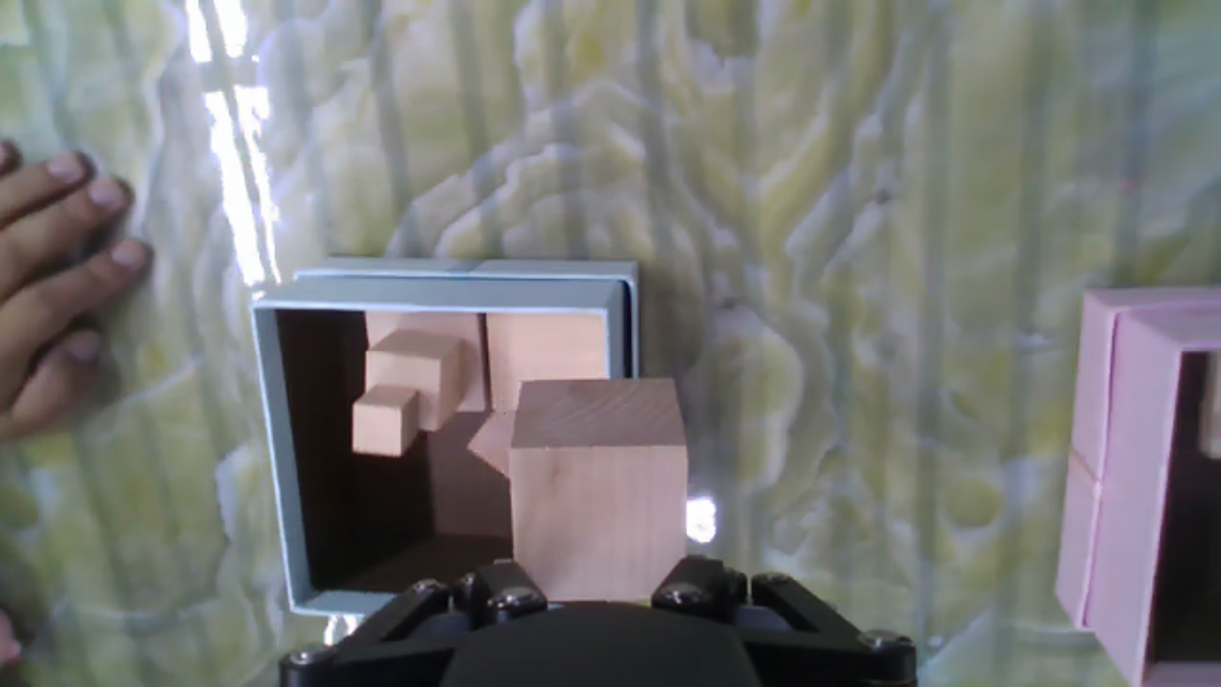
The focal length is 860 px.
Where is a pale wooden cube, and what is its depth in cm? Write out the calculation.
Pixel: (388, 407)
Endpoints: (386, 386), (386, 455)
Size in pixels = 455 − 386 = 69 px
Real size ≈ 2.6 cm
Distance from the camera = focal length × real size ÷ size in pixels = 860 × 2.6 ÷ 69 = 32.4 cm
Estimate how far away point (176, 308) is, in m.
0.43
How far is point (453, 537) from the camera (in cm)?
44.4
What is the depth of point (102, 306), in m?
0.44
